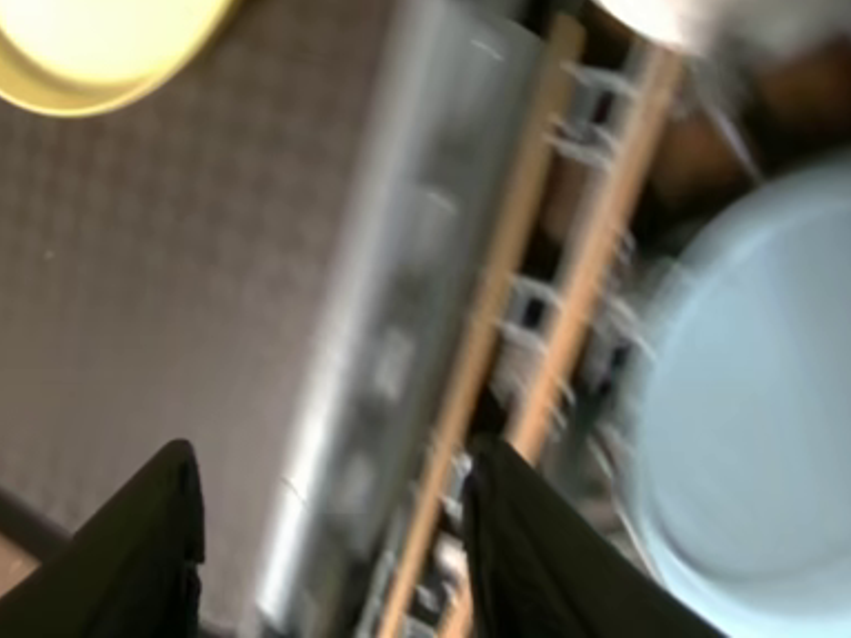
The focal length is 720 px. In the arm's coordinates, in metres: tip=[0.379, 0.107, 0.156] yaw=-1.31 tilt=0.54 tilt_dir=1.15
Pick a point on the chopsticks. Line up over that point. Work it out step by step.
Chopsticks: at (485, 319)
Where the gripper would land: (519, 303)
Error right in the picture ≈ -0.010 m
Error up in the picture ≈ -0.006 m
Picture right, in the arm's axes = (cos(yaw), sin(yaw)) = (cos(-1.31), sin(-1.31)) = (0.258, -0.966)
Picture up, in the arm's axes = (-sin(yaw), cos(yaw)) = (0.966, 0.258)
Move = error right × picture right + error up × picture up = -0.010 × (0.258, -0.966) + (-0.006) × (0.966, 0.258) = (-0.008, 0.008) m
Goal = tip + move = (0.379, 0.107) + (-0.008, 0.008) = (0.371, 0.115) m
Distance to move = √((-0.008)² + 0.008²) = 0.011 m
Lined up to begin with (within 0.02 m)? 0.011 < 0.02, so yes
